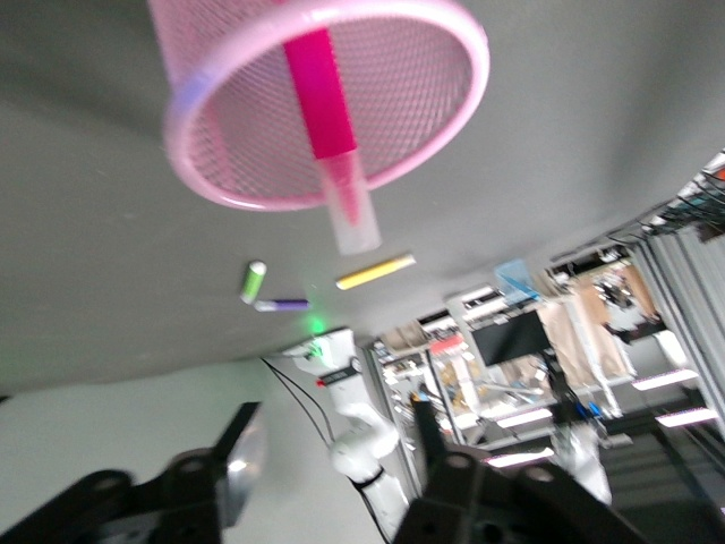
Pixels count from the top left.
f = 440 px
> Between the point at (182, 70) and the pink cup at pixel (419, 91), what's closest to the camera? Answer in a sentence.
Between the point at (182, 70) and the pink cup at pixel (419, 91), the lens is nearest to the point at (182, 70).
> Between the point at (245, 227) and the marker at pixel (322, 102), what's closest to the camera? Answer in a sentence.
Between the point at (245, 227) and the marker at pixel (322, 102), the lens is nearest to the marker at pixel (322, 102).
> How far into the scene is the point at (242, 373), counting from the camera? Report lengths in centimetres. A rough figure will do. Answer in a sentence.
The camera is separated from the point at (242, 373) by 118 centimetres.
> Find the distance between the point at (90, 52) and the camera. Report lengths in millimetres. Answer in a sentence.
The point at (90, 52) lies at roughly 180 millimetres from the camera.
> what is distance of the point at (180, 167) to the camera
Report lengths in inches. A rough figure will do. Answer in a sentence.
In camera coordinates, the point at (180, 167) has a depth of 4 inches.
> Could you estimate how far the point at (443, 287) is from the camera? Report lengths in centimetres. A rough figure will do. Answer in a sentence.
The point at (443, 287) sits 115 centimetres from the camera.
